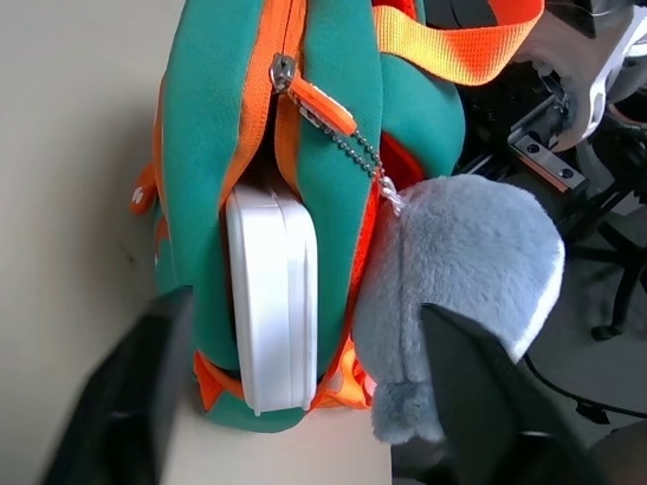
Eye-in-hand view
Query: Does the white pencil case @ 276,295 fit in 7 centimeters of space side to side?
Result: Yes.
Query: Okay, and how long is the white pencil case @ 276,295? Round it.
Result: About 10 centimeters.
